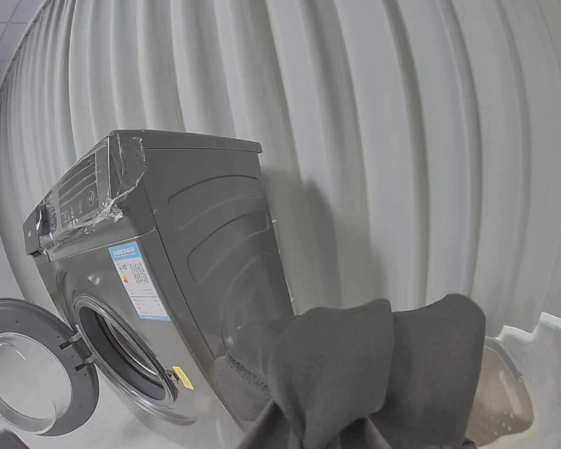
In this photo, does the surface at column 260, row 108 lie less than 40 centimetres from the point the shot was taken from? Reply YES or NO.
NO.
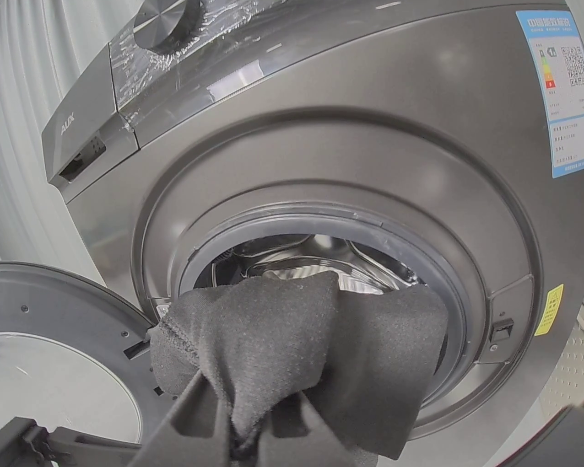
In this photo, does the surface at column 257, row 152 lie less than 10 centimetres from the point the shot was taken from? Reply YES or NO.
NO.
